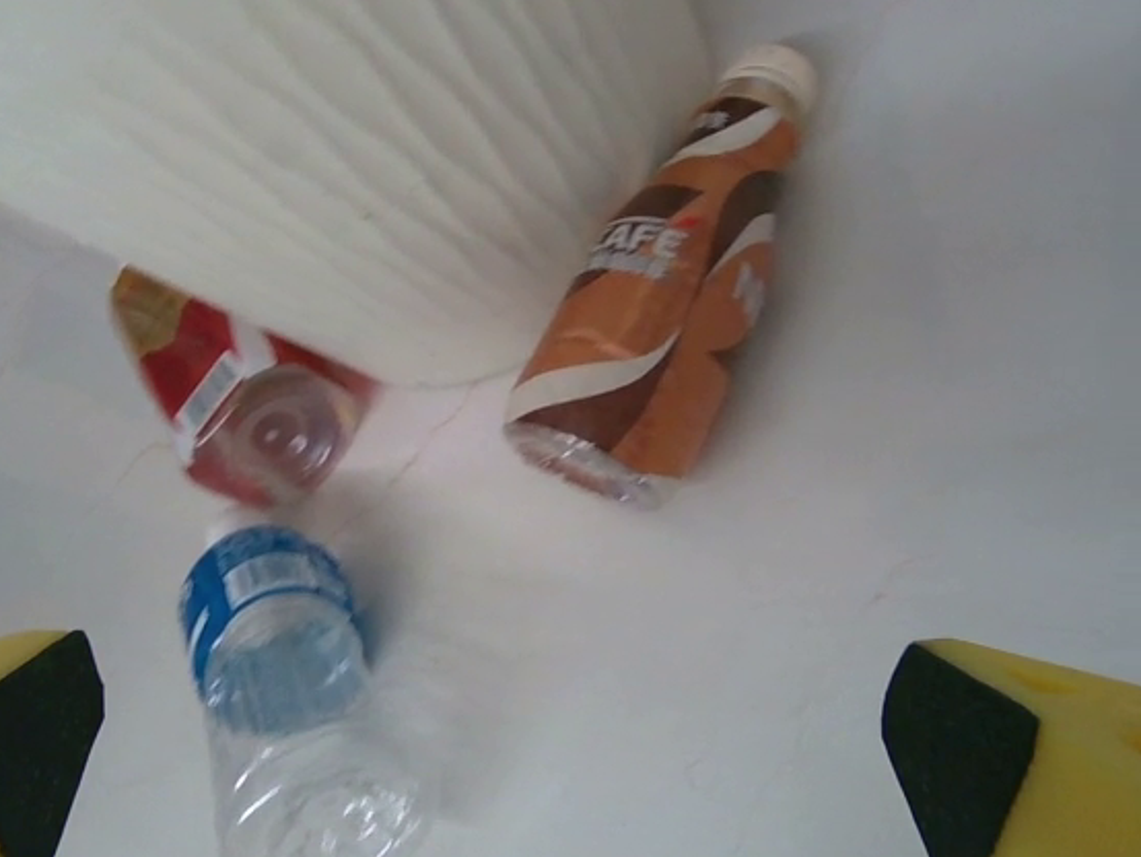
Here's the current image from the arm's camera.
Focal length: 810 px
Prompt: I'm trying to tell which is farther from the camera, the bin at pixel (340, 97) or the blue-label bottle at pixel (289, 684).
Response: blue-label bottle

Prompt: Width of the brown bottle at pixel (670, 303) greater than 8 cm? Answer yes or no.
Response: No

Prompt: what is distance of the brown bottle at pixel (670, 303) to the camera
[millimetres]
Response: 235

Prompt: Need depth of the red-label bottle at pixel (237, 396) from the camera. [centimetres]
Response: 31.2

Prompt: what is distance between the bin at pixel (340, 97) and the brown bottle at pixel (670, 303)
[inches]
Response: 4.2

